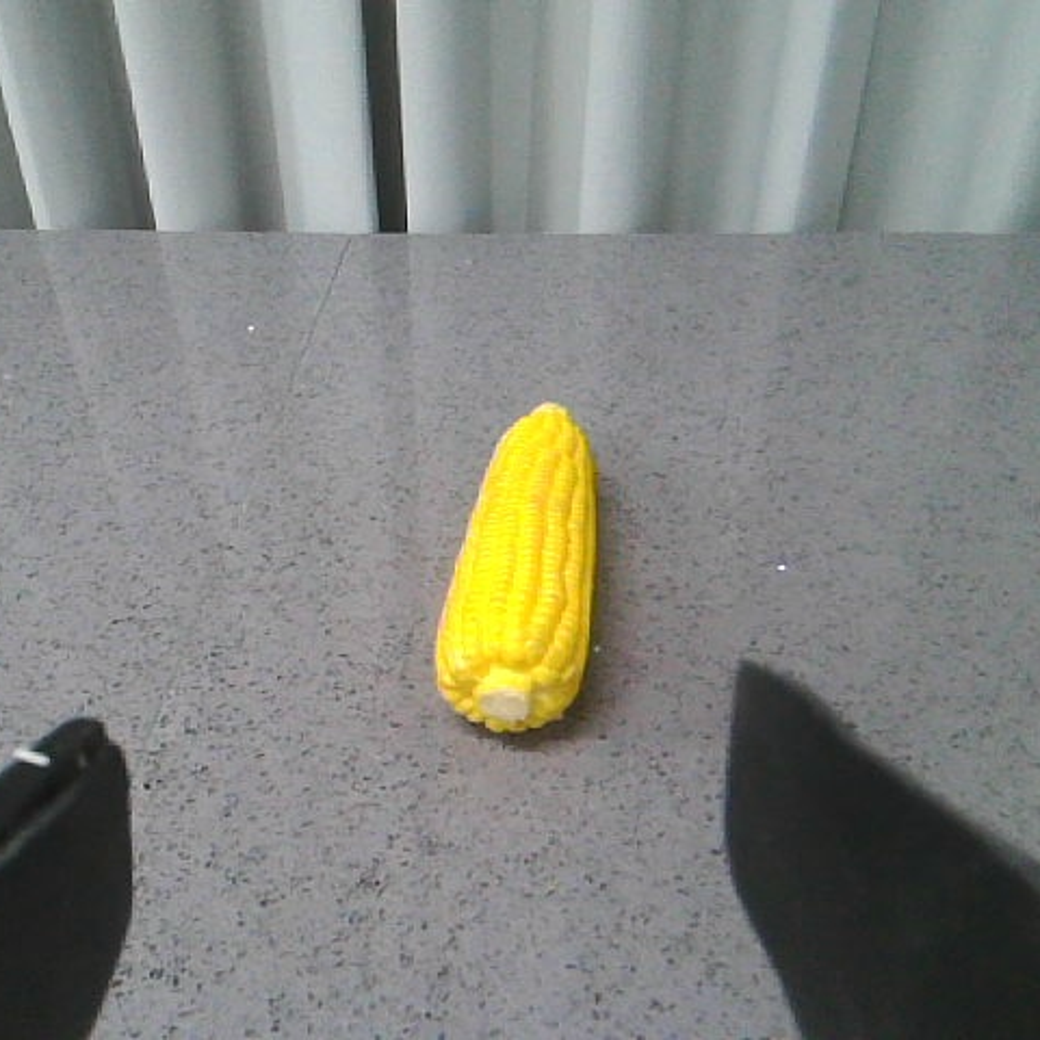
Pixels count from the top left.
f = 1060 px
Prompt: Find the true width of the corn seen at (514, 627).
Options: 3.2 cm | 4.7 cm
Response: 4.7 cm

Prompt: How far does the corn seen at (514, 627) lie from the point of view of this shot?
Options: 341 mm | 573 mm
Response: 341 mm

